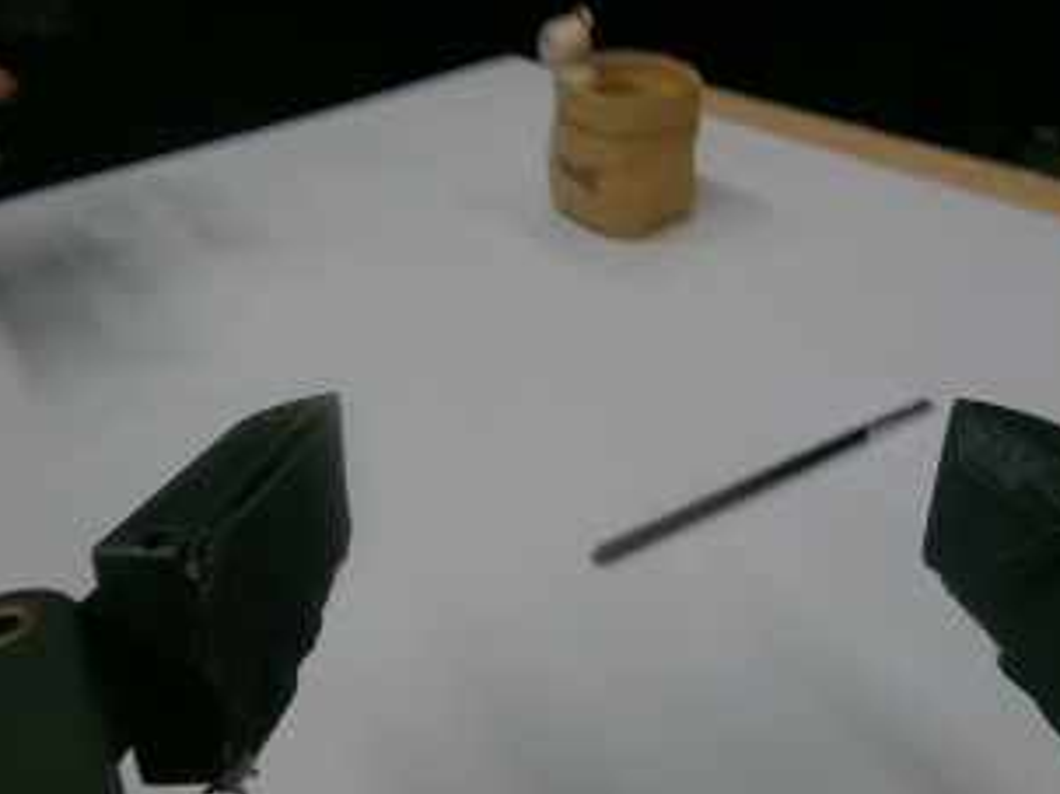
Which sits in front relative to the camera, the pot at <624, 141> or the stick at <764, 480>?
stick
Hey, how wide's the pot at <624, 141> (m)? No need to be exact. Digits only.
0.08
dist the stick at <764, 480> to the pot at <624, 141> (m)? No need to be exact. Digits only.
0.20
